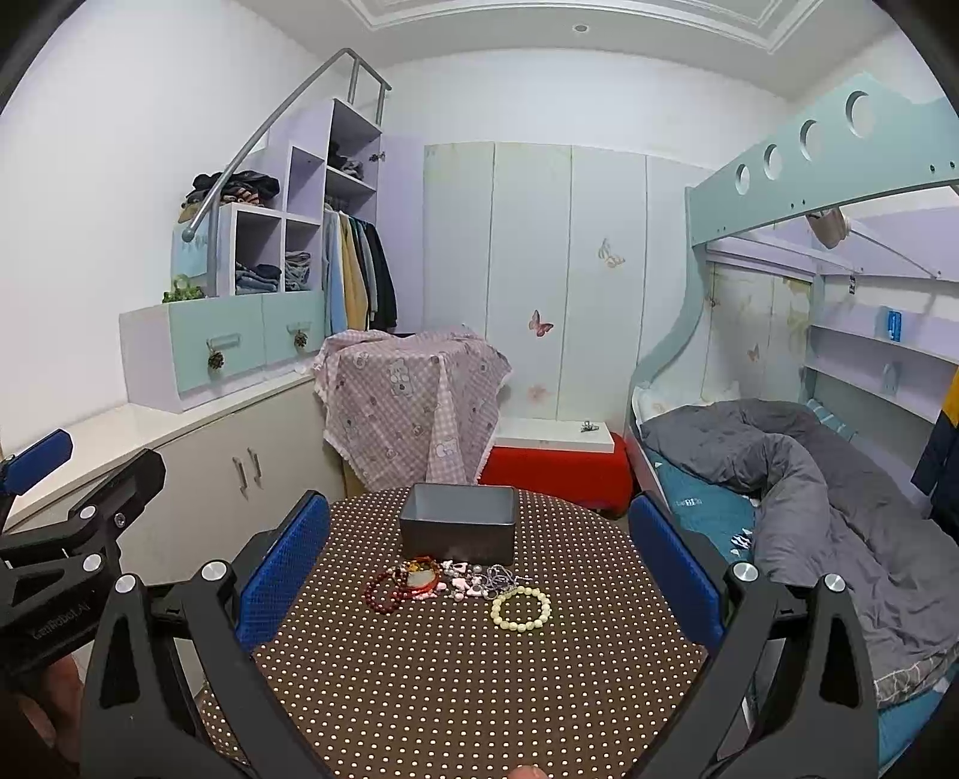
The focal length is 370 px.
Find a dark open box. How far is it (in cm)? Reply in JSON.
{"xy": [459, 528], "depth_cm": 42.0}
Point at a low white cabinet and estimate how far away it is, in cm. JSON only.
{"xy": [198, 432], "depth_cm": 71.2}
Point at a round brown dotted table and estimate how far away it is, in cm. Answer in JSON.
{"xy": [468, 690], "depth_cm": 25.2}
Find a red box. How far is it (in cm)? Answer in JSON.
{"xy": [558, 471], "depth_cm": 160.6}
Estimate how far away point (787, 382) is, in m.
1.574
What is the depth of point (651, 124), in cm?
142.8
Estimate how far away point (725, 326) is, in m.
1.609
